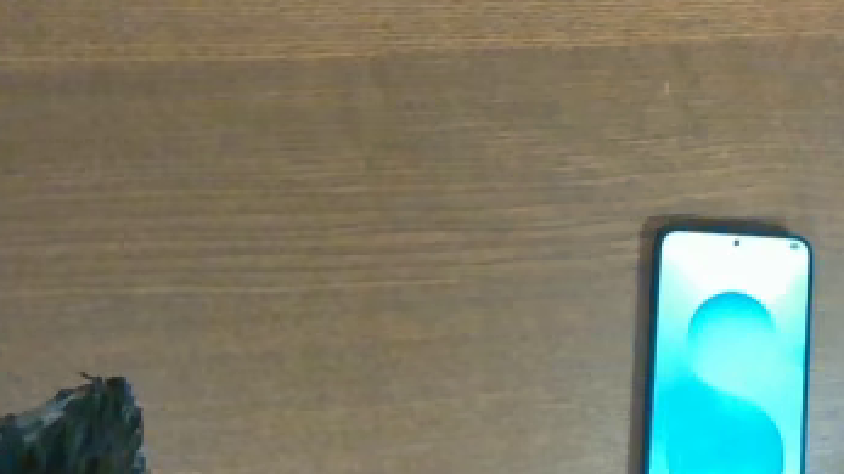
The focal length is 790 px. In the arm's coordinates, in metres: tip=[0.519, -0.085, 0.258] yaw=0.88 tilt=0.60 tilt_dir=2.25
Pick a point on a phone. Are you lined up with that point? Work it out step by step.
Phone: pixel (730, 404)
Going straight down, the gripper lands at: (429, 296)
Gap right in the image ≈ 0.139 m
Gap up in the image ≈ -0.047 m
Image right, in the arm's axes = (cos(yaw), sin(yaw)) = (cos(0.88), sin(0.88)) = (0.637, 0.771)
Image up, in the arm's axes = (-sin(yaw), cos(yaw)) = (-0.771, 0.637)
Move = gap right × image right + gap up × image up = 0.139 × (0.637, 0.771) + (-0.047) × (-0.771, 0.637) = (0.125, 0.077) m
Target = tip + move = (0.519, -0.085) + (0.125, 0.077) = (0.644, -0.008) m
Distance to move = √(0.125² + 0.077²) = 0.147 m
Lined up (within 0.02 m)? 0.147 ≥ 0.02, so no
